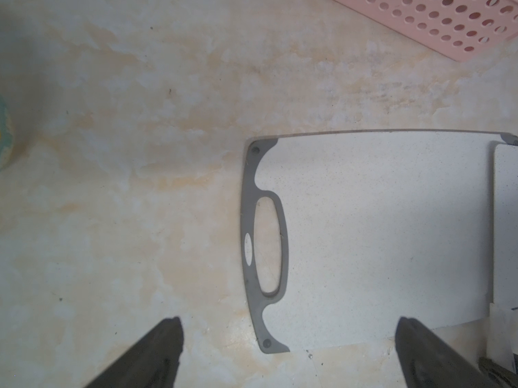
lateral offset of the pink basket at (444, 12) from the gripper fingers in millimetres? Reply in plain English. 149 mm right.
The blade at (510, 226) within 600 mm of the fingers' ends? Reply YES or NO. YES
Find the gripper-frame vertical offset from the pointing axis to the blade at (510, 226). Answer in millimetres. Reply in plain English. Go 75 mm down.
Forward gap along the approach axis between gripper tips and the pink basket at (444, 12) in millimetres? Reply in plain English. Approx. 189 mm.
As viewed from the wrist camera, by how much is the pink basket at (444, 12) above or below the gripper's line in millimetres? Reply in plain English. Looks like 127 mm up.
